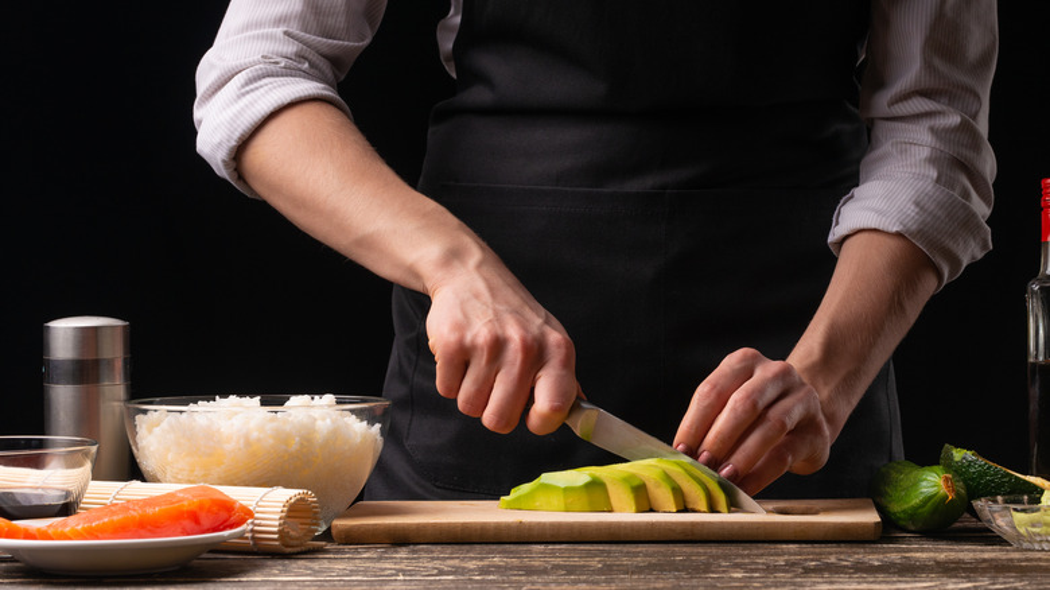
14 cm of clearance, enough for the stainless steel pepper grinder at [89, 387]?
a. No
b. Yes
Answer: b
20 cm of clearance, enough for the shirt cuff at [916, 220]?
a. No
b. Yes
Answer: b
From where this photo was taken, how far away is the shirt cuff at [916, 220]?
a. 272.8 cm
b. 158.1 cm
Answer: b
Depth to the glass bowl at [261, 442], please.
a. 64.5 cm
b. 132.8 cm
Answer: b
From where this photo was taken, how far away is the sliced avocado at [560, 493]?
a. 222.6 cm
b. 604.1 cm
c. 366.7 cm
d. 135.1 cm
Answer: d
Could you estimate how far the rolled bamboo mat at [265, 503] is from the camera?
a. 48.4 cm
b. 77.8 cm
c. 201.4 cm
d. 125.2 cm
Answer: d
